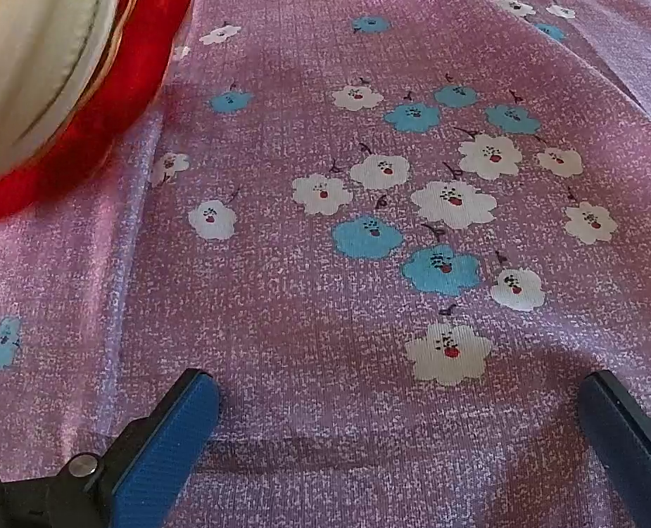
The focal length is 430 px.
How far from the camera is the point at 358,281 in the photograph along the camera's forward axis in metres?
0.165

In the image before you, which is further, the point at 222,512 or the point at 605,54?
the point at 605,54

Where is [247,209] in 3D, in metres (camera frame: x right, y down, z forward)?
(-0.035, -0.024, 0.189)

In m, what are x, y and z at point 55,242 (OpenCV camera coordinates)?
(-0.148, -0.010, 0.202)

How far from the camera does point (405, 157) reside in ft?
0.626

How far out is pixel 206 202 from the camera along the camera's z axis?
195mm

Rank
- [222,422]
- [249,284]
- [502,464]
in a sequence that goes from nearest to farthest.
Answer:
1. [502,464]
2. [222,422]
3. [249,284]

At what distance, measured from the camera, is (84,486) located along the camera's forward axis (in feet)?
0.235

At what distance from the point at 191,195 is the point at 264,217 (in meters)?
0.042

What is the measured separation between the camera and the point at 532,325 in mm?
145

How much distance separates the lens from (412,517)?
4.72 inches

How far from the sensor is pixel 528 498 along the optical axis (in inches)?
4.53

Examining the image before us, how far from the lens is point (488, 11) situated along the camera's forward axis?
9.38 inches

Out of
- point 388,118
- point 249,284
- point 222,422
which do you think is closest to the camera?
point 222,422

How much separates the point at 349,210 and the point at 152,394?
110mm

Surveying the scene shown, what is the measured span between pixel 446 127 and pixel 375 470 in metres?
0.156

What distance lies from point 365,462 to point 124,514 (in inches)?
3.24

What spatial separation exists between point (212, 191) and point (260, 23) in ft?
0.483

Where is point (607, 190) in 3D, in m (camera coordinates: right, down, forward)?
(0.125, -0.032, 0.161)

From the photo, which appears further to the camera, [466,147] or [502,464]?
[466,147]

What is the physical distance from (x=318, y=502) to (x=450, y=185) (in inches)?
5.40

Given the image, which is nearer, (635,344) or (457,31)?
(635,344)

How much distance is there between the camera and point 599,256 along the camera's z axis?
0.150 m
